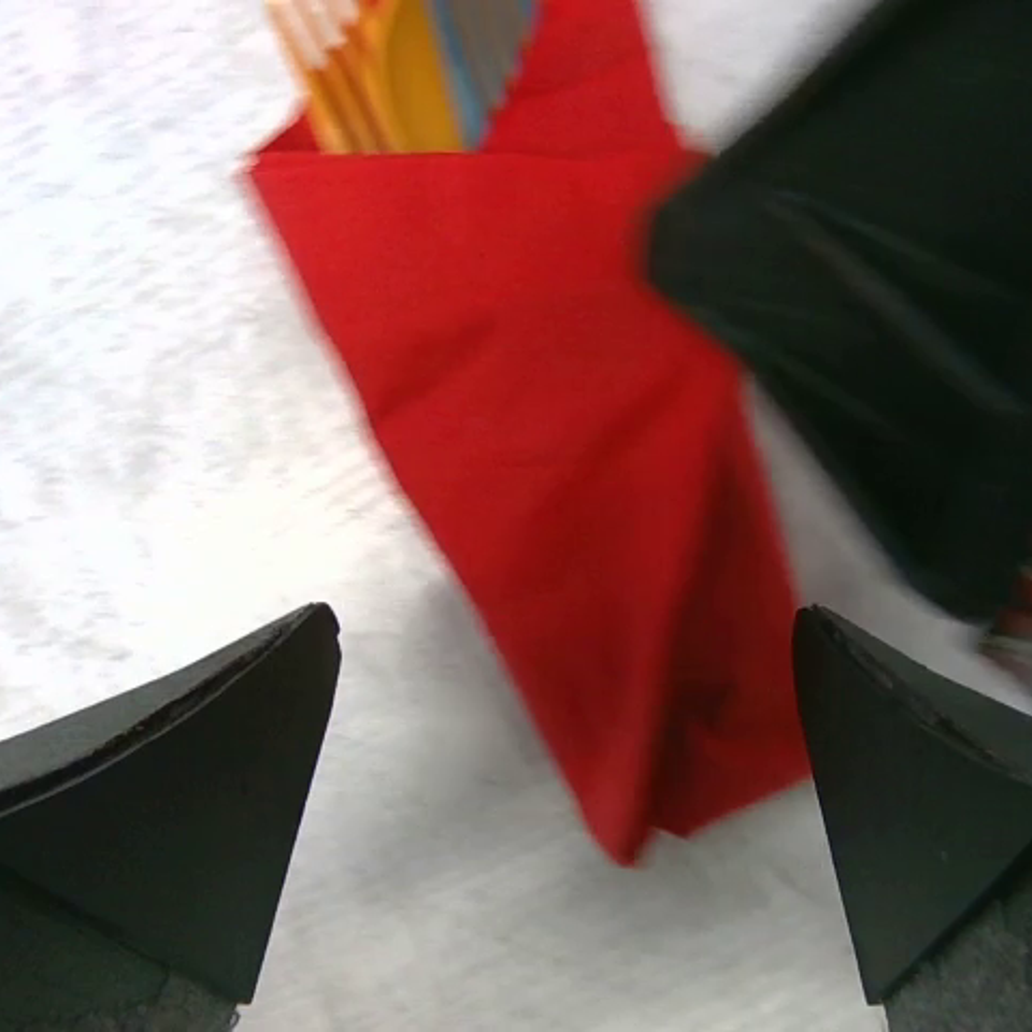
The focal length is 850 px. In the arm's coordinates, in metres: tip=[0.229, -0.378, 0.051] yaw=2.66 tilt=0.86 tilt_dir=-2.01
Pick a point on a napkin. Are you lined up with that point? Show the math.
Napkin: at (560, 474)
Going straight down, the gripper lands at: (579, 604)
Error right in the image ≈ -0.003 m
Error up in the image ≈ 0.028 m
Image right, in the arm's axes = (cos(yaw), sin(yaw)) = (cos(2.66), sin(2.66)) = (-0.886, 0.463)
Image up, in the arm's axes = (-sin(yaw), cos(yaw)) = (-0.463, -0.886)
Move = error right × image right + error up × image up = -0.003 × (-0.886, 0.463) + 0.028 × (-0.463, -0.886) = (-0.010, -0.026) m
Goal = tip + move = (0.229, -0.378) + (-0.010, -0.026) = (0.219, -0.404) m
Distance to move = √((-0.010)² + (-0.026)²) = 0.028 m
Lined up (within 0.02 m)? 0.028 ≥ 0.02, so no
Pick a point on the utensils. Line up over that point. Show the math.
Utensils: at (396, 78)
Going straight down, the gripper lands at: (579, 604)
Error right in the image ≈ -0.036 m
Error up in the image ≈ 0.104 m
Image right, in the arm's axes = (cos(yaw), sin(yaw)) = (cos(2.66), sin(2.66)) = (-0.886, 0.463)
Image up, in the arm's axes = (-sin(yaw), cos(yaw)) = (-0.463, -0.886)
Move = error right × image right + error up × image up = -0.036 × (-0.886, 0.463) + 0.104 × (-0.463, -0.886) = (-0.016, -0.109) m
Goal = tip + move = (0.229, -0.378) + (-0.016, -0.109) = (0.213, -0.487) m
Distance to move = √((-0.016)² + (-0.109)²) = 0.110 m
Lined up already (within 0.02 m)? 0.110 ≥ 0.02, so no
